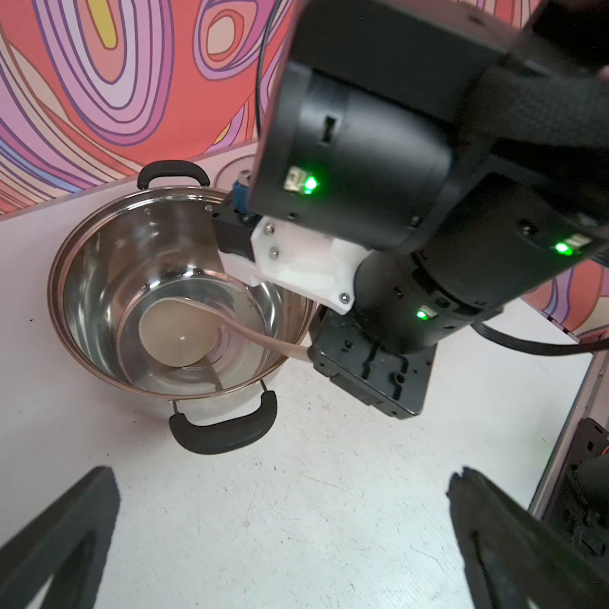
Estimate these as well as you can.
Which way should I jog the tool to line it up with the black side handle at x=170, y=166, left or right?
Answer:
left
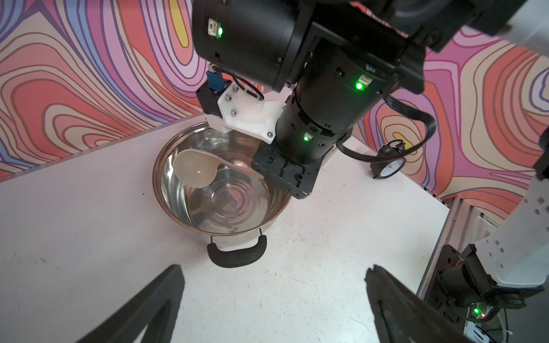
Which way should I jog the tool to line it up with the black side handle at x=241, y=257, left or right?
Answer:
left
